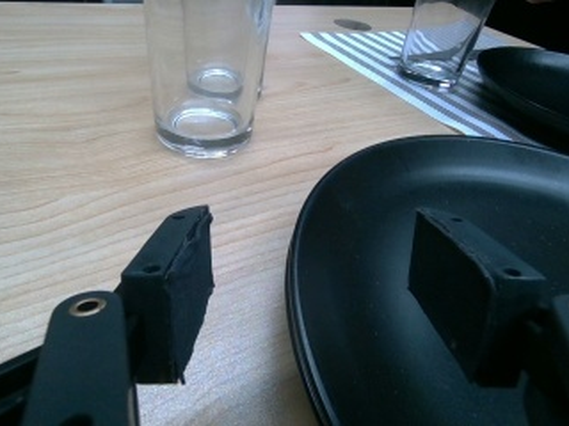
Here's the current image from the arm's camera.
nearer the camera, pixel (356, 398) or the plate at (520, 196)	pixel (356, 398)
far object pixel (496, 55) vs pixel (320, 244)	pixel (496, 55)
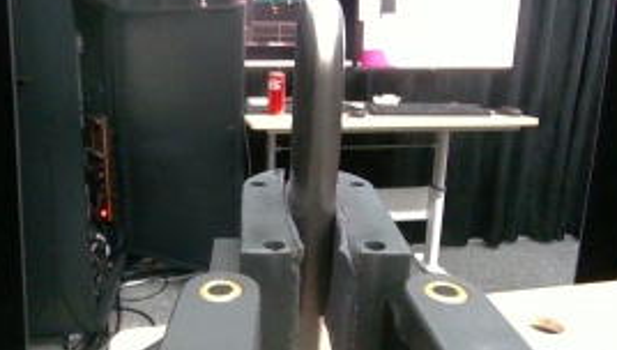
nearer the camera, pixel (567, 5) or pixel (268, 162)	pixel (268, 162)
